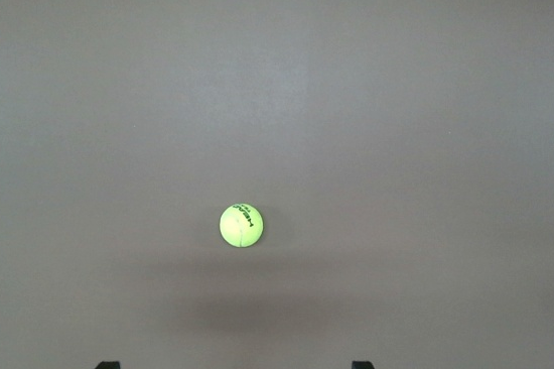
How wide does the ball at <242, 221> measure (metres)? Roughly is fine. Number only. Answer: 0.06
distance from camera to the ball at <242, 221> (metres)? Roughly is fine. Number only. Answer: 0.58
